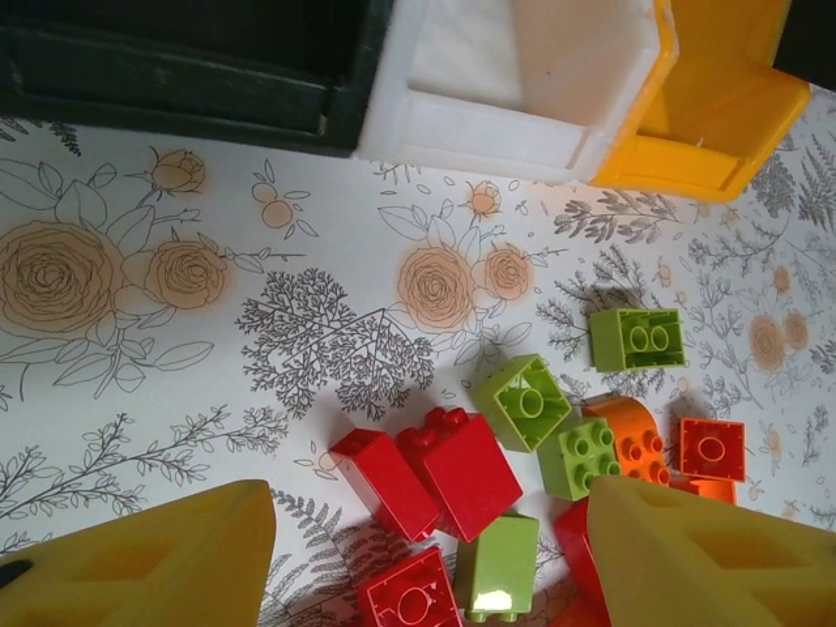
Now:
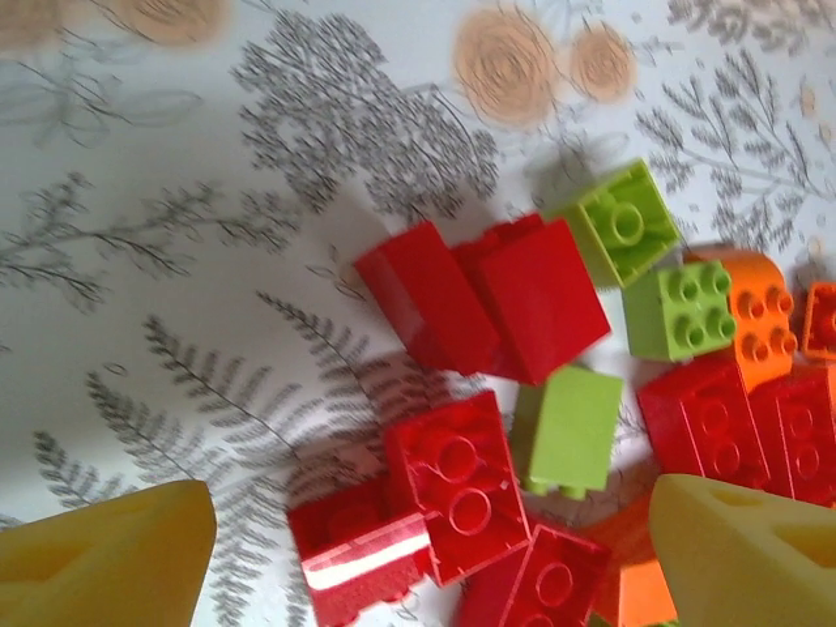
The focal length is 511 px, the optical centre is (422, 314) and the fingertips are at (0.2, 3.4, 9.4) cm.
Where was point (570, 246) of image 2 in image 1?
[488, 434]
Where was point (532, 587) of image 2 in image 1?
out of view
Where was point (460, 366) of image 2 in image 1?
[412, 536]
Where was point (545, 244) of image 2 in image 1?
[469, 437]
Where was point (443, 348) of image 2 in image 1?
[397, 522]
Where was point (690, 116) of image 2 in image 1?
[577, 300]
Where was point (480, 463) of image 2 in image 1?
[431, 603]
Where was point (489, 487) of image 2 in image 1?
[439, 623]
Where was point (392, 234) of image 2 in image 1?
[356, 426]
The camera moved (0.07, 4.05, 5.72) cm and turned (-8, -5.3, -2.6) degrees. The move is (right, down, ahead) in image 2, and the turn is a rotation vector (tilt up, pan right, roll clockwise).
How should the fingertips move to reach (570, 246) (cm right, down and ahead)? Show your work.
In image 1: (488, 434)
Lens distortion: small
Without the rotation = (488, 434) rotated by (8, 5.3, 2.6) degrees = (531, 366)
Parallax in y = 366 - 246 = 120 px
Pixels from centre = 366 - 314 = 52 px
Depth = (focal length * move down - pixels from centre * move ahead) / parallax = (511 * 4.05 - 52 * 5.72) / 120 = (2069.55 - 297.44) / 120 = 1772.11 / 120 = 14.8 cm
Right of the camera = (x - centre x) * depth / focal length = (570 - 422) * 14.8 / 511 = 4.3 cm
Down from the camera = (y - centre y) * depth / focal length = (246 - 314) * 14.8 / 511 = -2.0 cm
From the fingertips = (right, down, depth) - fingertips = (4.3, -2.0, 14.8) - (0.2, 3.4, 9.4) = (4.1, -5.4, 5.4) cm
Between the fingers? no
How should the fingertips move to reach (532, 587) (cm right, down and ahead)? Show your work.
In image 1: out of view, so can't triangulate
Estimated depth ≈ 15.3 cm
Right of the camera = (x - centre x) * depth / focal length = (532 - 422) * 15.3 / 511 = 3.3 cm
Down from the camera = (y - centre y) * depth / focal length = (587 - 314) * 15.3 / 511 = 8.2 cm
From the fingertips = (right, down, depth) - fingertips = (3.3, 8.2, 15.3) - (0.2, 3.4, 9.4) = (3.1, 4.8, 5.9) cm
Between the fingers? no
